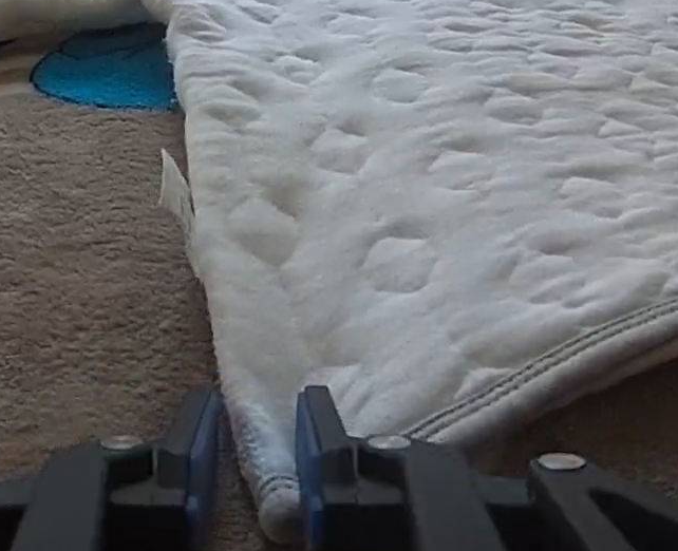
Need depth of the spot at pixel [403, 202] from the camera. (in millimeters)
215mm

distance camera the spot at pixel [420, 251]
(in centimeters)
20.0cm

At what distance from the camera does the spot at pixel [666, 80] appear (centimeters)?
27.8cm

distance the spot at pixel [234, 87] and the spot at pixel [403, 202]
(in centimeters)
7.4cm

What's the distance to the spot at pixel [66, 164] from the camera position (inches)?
9.1in

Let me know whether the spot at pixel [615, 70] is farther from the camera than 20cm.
Yes

